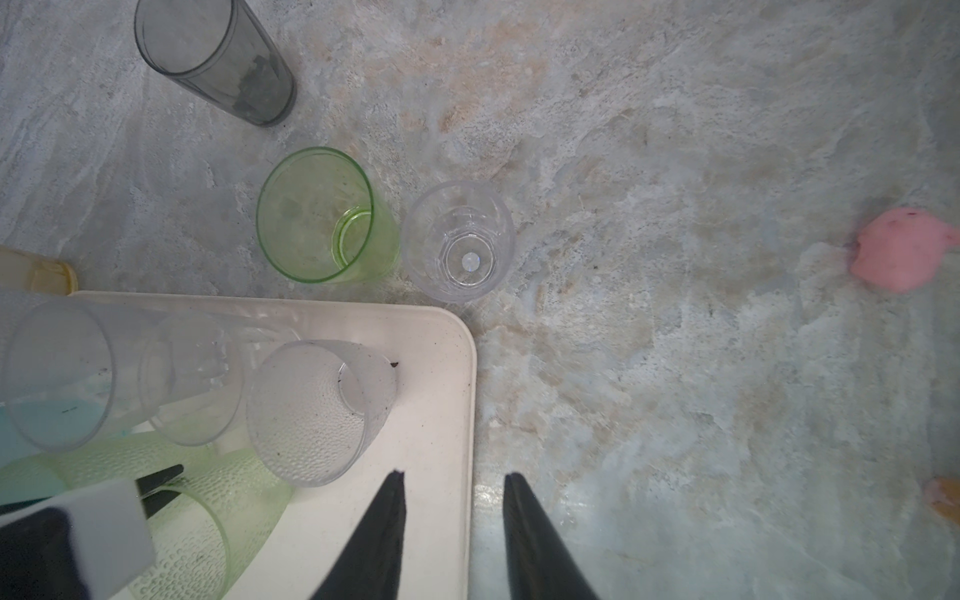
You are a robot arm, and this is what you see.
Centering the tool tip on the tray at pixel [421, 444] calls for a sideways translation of 2.3 centimetres left.
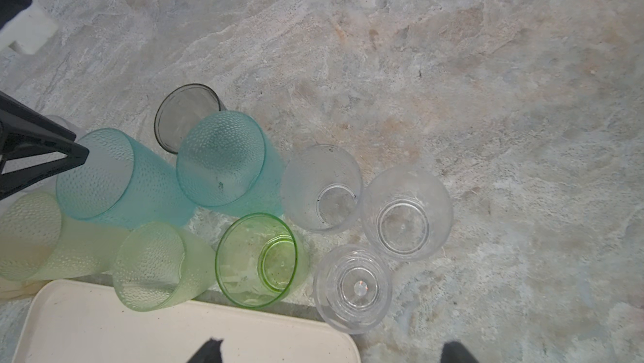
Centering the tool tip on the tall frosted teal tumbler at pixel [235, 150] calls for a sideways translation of 8.1 centimetres left.
